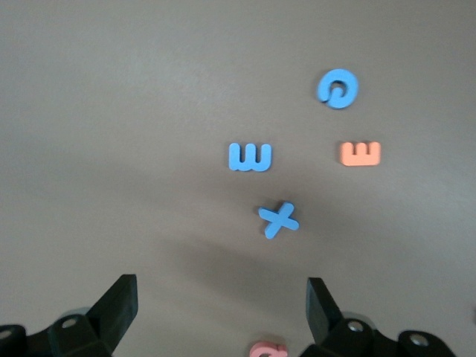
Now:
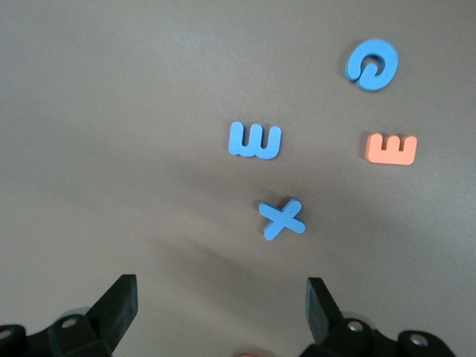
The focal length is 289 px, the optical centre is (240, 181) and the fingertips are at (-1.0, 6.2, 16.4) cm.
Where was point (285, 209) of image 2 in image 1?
[280, 211]
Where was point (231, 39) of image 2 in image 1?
[222, 76]
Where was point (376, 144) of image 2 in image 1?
[348, 151]
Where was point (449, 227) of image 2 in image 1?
[414, 212]
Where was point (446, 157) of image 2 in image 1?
[404, 155]
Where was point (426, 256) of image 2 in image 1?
[399, 238]
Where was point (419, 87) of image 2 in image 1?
[377, 102]
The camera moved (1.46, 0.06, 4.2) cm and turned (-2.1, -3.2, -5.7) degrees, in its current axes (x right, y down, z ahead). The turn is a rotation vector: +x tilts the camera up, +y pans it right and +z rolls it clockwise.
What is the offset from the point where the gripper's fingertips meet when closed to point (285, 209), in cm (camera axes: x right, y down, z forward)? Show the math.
Match in image 1: (280, 211)
Lens distortion: small
With the camera's turn undone = (280, 211) rotated by (2.1, 3.2, 5.7) degrees = (294, 205)
Shift in x = 294 - 285 = 9 px, too small to triangulate
Depth ≈ 21.7 cm
Right of the camera = (x - centre x) * depth / focal length = (285 - 240) * 21.7 / 289 = 3.4 cm
Down from the camera = (y - centre y) * depth / focal length = (209 - 181) * 21.7 / 289 = 2.1 cm
From the fingertips = (right, down, depth) - fingertips = (3.4, 2.1, 21.7) - (-1.0, 6.2, 16.4) = (4.4, -4.1, 5.3) cm
Would the fingertips close on that exact spot? no
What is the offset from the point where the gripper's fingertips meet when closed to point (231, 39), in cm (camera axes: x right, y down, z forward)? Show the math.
Match in image 1: (222, 76)
Lens distortion: small
With the camera's turn undone = (222, 76) rotated by (2.1, 3.2, 5.7) degrees = (249, 63)
Shift in y = 63 - 39 = 24 px
Pixels from centre = 63 - 181 = -118 px
Depth = (focal length * move down - pixels from centre * move ahead) / shift = (289 * 0.06 - (-118) * 4.2) / 24 = (17.34 - (-495.6)) / 24 = 512.94 / 24 = 21.4 cm
Right of the camera = (x - centre x) * depth / focal length = (231 - 240) * 21.4 / 289 = -0.7 cm
Down from the camera = (y - centre y) * depth / focal length = (39 - 181) * 21.4 / 289 = -10.5 cm
From the fingertips = (right, down, depth) - fingertips = (-0.7, -10.5, 21.4) - (-1.0, 6.2, 16.4) = (0.3, -16.7, 5.0) cm
Would the fingertips close on that exact spot? no
